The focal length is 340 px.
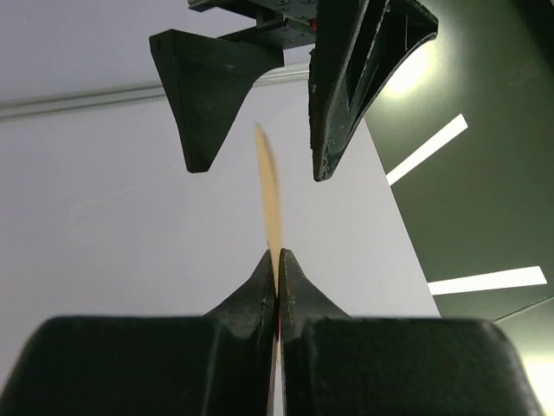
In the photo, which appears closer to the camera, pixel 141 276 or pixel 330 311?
pixel 330 311

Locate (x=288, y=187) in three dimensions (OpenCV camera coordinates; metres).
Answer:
(0.018, -0.053, 0.755)

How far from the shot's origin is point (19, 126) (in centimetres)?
69.7

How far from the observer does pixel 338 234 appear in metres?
0.743

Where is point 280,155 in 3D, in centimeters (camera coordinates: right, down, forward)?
(-0.1, -12.8, 77.4)

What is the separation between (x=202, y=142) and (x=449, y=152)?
1086mm

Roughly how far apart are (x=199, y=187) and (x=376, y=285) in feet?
1.419

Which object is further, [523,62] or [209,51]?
[523,62]

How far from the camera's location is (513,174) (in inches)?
43.94

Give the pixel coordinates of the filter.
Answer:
(270, 185)

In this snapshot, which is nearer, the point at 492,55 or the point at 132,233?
the point at 132,233

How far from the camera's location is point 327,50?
0.131m

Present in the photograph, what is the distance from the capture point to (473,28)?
4.288ft

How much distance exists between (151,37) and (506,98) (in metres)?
1.411

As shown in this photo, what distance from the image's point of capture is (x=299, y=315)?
73 millimetres

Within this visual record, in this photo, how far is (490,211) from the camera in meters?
1.053

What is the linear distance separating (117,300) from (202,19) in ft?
1.881

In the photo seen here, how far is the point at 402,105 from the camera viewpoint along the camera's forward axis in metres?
1.123
